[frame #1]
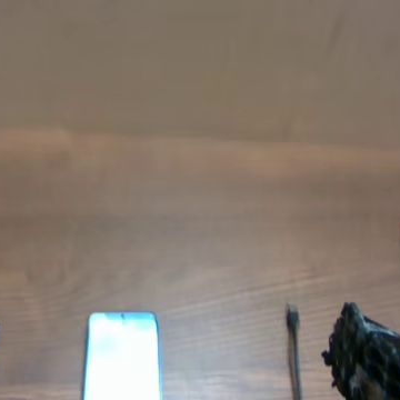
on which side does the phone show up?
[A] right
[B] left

B

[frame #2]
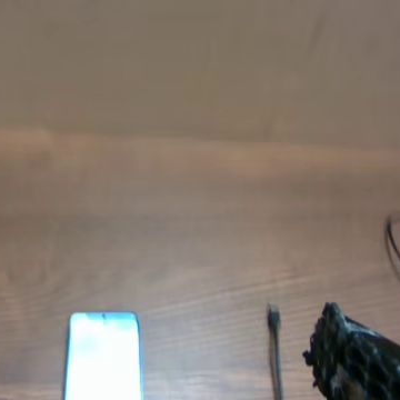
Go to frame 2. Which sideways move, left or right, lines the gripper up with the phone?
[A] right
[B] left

B

